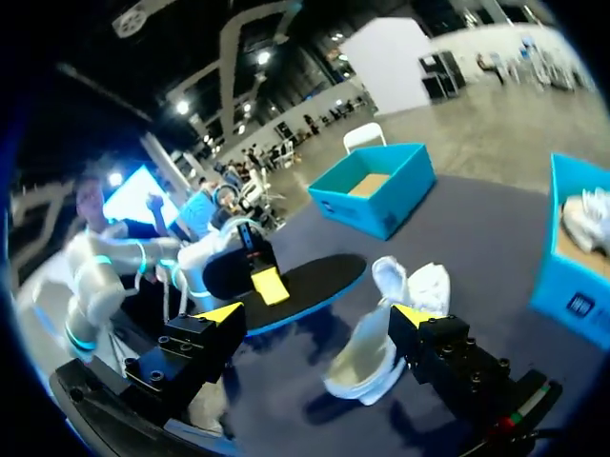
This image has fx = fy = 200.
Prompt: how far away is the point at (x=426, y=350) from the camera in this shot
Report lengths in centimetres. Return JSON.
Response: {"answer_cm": 6.5}

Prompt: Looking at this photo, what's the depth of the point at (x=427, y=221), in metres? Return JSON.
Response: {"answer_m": 0.490}

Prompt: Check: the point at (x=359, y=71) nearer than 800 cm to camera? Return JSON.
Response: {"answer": true}

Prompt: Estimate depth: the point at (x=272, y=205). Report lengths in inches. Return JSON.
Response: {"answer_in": 161.7}

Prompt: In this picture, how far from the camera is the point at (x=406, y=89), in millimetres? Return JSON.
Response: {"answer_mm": 3939}

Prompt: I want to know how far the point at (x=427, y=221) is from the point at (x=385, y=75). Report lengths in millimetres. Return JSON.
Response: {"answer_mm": 5707}

